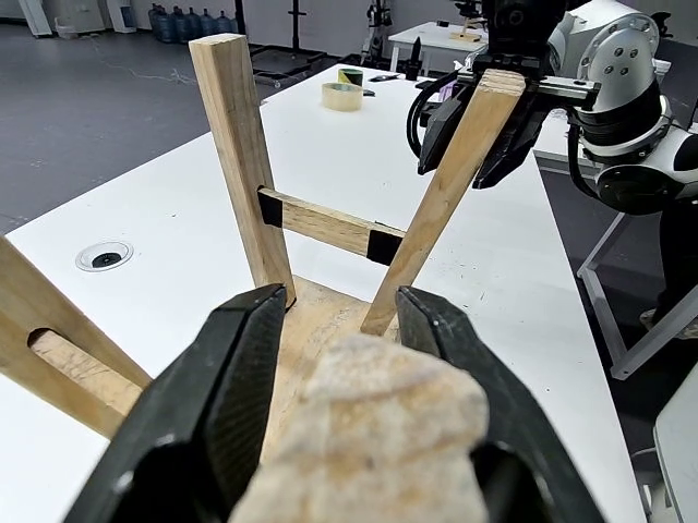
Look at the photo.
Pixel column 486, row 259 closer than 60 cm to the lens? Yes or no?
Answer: yes
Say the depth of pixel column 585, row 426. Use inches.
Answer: Approximately 11.3 in.
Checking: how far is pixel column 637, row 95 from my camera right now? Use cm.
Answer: Pixel column 637, row 95 sits about 27.3 cm away.
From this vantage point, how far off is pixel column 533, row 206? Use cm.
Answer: Roughly 61.7 cm.
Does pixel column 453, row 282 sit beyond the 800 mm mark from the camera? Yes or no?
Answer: no
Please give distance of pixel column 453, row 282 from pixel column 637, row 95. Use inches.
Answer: roughly 9.5 in
